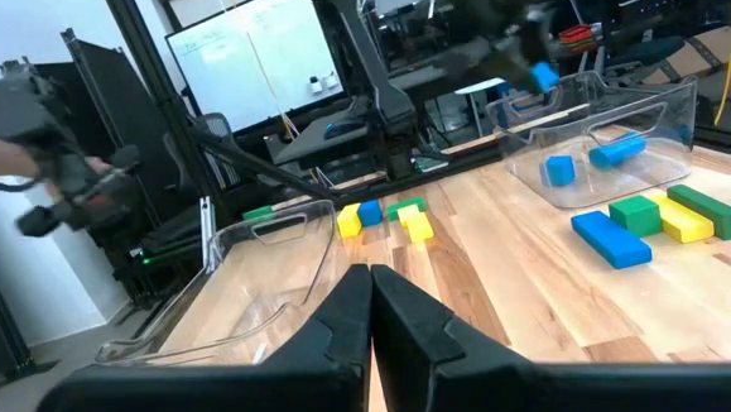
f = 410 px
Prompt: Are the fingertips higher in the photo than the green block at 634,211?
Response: no

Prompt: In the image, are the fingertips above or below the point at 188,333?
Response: above

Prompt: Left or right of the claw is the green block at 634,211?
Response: right

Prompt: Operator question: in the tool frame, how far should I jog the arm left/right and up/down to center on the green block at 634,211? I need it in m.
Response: 0.271 meters right, then 0.081 meters down

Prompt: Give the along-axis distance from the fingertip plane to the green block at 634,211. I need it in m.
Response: approximately 0.265 meters

